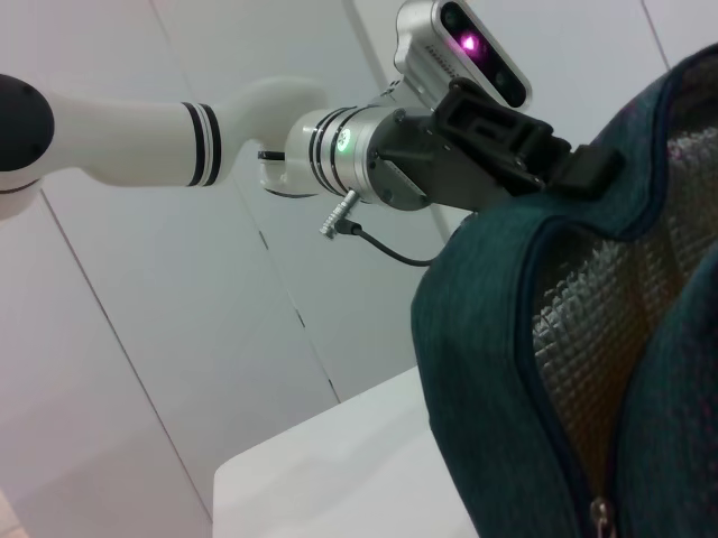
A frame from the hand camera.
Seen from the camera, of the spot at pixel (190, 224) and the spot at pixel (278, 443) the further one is the spot at pixel (190, 224).
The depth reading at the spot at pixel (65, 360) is 1.4 m.
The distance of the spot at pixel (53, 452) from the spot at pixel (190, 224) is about 0.6 m.
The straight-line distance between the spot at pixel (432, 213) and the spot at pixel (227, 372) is 0.6 m.
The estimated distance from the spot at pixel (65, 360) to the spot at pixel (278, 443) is 0.9 m.
